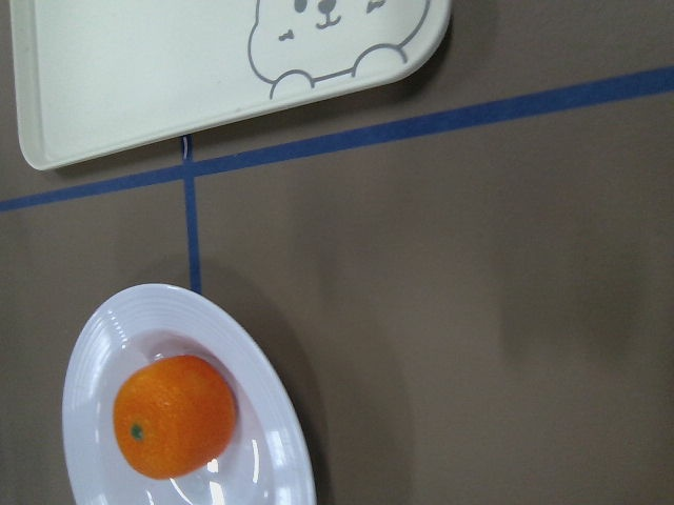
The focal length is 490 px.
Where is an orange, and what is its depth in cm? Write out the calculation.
Pixel: (174, 412)
Opposite edges: (118, 444), (229, 389)
Size in the image = sqrt((229 - 118)**2 + (444 - 389)**2) = 124 px
True size ~ 6.8 cm
Depth = focal length * true size / size in the image = 490 * 6.8 / 124 = 26.9 cm
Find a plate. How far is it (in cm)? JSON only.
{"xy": [149, 323], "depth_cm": 30.8}
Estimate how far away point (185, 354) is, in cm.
30.5
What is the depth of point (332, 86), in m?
0.269
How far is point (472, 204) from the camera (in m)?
0.247
